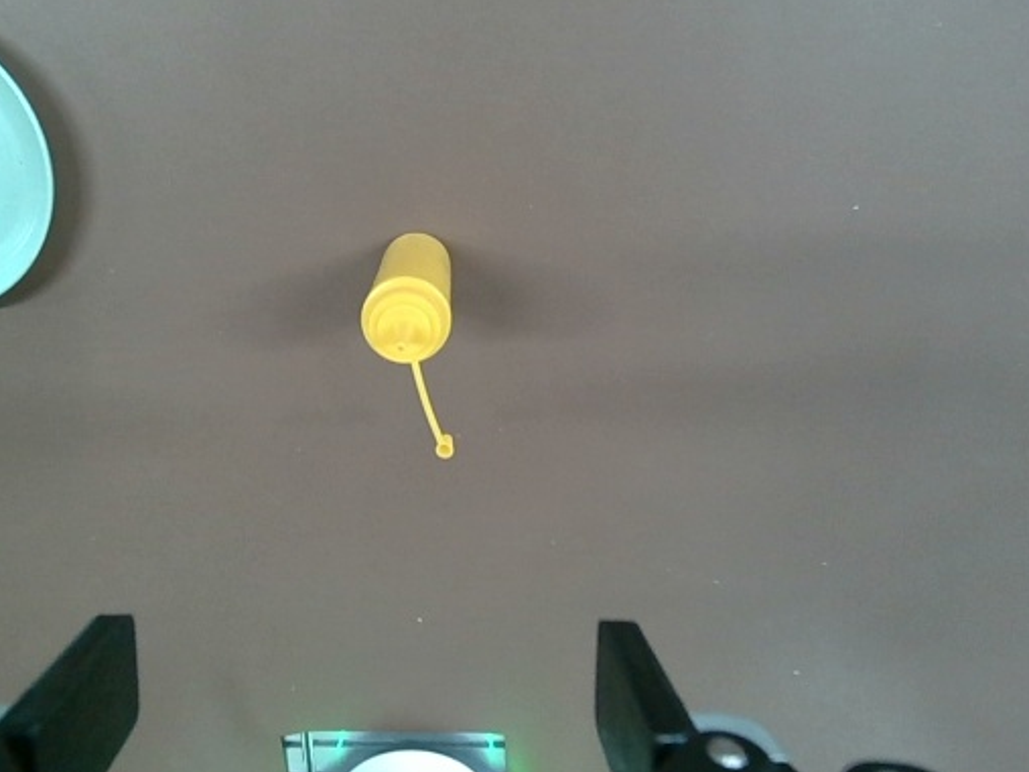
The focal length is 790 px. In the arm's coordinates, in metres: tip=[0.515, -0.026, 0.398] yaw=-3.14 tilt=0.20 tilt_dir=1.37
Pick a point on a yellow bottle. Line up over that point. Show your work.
Yellow bottle: pixel (408, 301)
Where the gripper would land: (418, 314)
Offset right in the image ≈ -0.005 m
Offset up in the image ≈ 0.006 m
Image right, in the arm's axes = (cos(yaw), sin(yaw)) = (cos(-3.14), sin(-3.14)) = (-1.000, -0.002)
Image up, in the arm's axes = (-sin(yaw), cos(yaw)) = (0.002, -1.000)
Move = offset right × image right + offset up × image up = -0.005 × (-1.000, -0.002) + 0.006 × (0.002, -1.000) = (0.005, -0.006) m
Goal = tip + move = (0.515, -0.026) + (0.005, -0.006) = (0.520, -0.032) m
Length of the move = √(0.005² + (-0.006)²) = 0.008 m
Lined up to begin with (within 0.02 m)? 0.008 < 0.02, so yes
